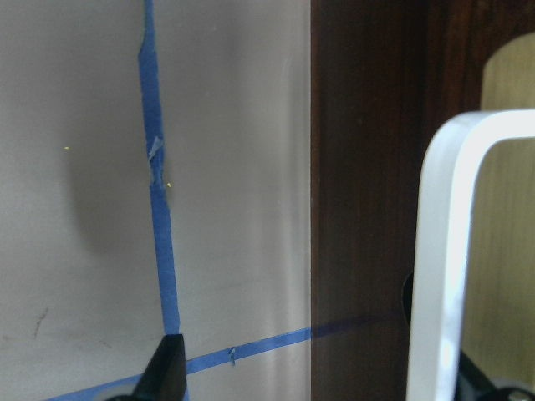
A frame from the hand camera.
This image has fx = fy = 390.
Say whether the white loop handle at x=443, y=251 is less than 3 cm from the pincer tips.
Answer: No
